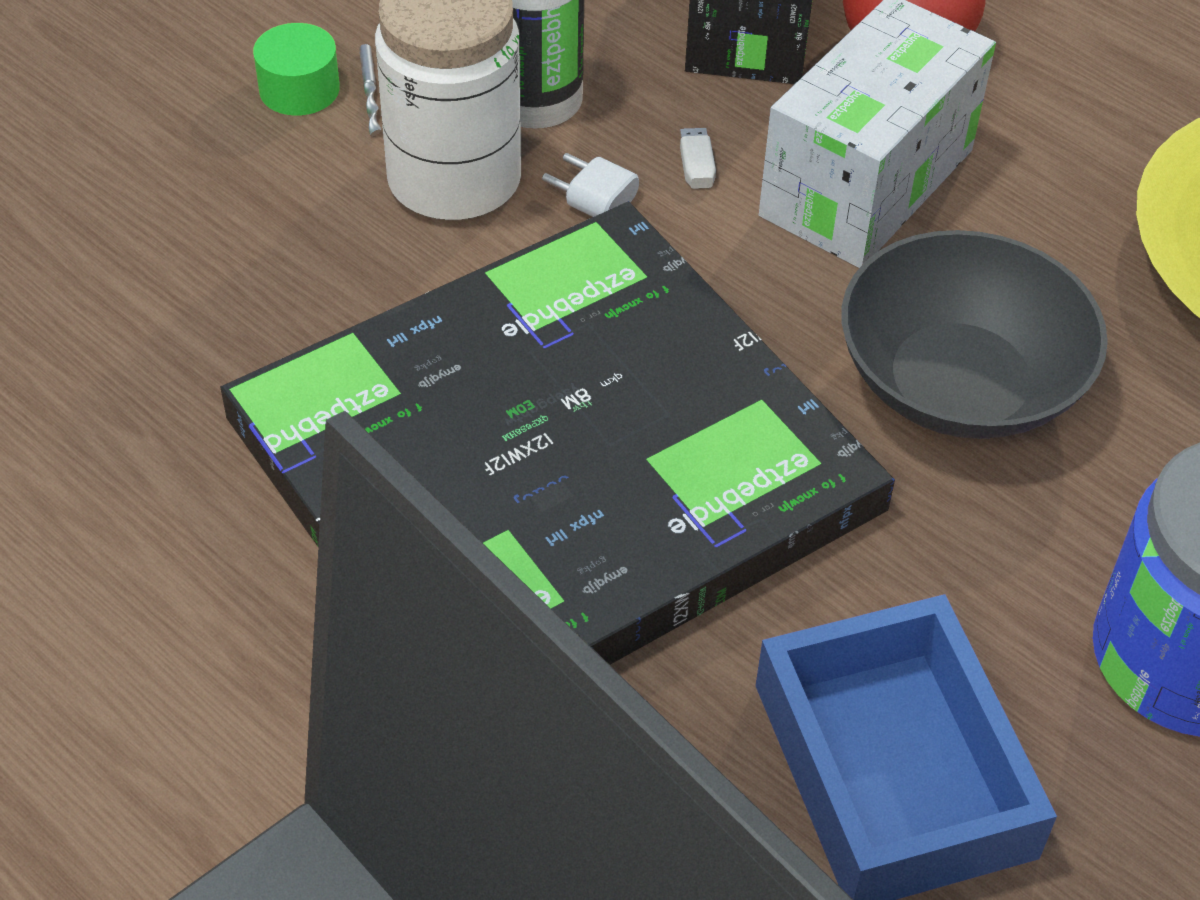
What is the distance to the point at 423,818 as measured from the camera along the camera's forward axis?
725 mm

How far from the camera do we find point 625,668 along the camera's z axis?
2.833ft

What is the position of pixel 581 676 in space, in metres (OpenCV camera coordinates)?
(-0.006, 0.068, 0.597)

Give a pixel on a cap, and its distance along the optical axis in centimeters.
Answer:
[296, 69], 106.5 centimeters

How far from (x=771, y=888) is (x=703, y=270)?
1.643 ft

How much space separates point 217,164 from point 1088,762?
54.5 cm

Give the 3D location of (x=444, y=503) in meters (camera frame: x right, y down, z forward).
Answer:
(-0.069, 0.024, 0.887)

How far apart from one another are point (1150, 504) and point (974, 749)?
0.413 ft

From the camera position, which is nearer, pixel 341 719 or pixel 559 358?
pixel 341 719

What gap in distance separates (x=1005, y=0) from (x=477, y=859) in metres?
0.672

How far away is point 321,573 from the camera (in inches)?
27.78

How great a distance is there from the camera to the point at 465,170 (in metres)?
1.002

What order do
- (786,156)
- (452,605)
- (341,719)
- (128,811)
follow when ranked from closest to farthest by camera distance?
(452,605)
(341,719)
(128,811)
(786,156)

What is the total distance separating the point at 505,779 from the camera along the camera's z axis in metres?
0.662

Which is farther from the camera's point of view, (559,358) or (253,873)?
(559,358)

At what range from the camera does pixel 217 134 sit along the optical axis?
1.073m

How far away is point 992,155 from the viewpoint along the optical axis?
1.075m

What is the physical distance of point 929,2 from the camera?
3.494ft
